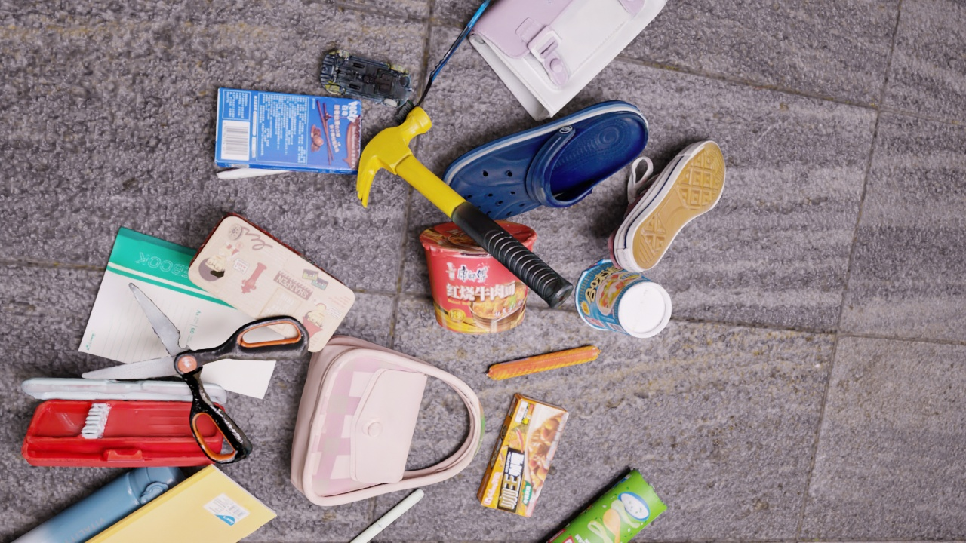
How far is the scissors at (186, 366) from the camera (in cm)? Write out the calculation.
Edge pixels: (86, 372), (243, 458)
Real span across the view ≈ 19.0 cm
Apparent span = √((243 - 86)² + (458 - 372)²) = 179 px
Focal length ≈ 690 px
Depth = focal length · real span / apparent span = 690 · 19.0 / 179 = 73.2 cm
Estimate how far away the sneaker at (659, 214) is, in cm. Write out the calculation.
Edge pixels: (719, 146), (610, 256)
Real span across the view ≈ 19.9 cm
Apparent span = √((719 - 610)² + (256 - 146)²) = 155 px
Depth = focal length · real span / apparent span = 690 · 19.9 / 155 = 88.6 cm
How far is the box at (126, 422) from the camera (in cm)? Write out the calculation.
Edge pixels: (21, 454), (204, 454)
Real span across the view ≈ 20.0 cm
Apparent span = 204 - 21 = 183 px
Depth = focal length · real span / apparent span = 690 · 20.0 / 183 = 75.4 cm
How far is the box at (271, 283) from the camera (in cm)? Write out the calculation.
Edge pixels: (204, 242), (339, 325)
Real span across the view ≈ 18.0 cm
Apparent span = √((339 - 204)² + (325 - 242)²) = 158 px
Depth = focal length · real span / apparent span = 690 · 18.0 / 158 = 78.6 cm
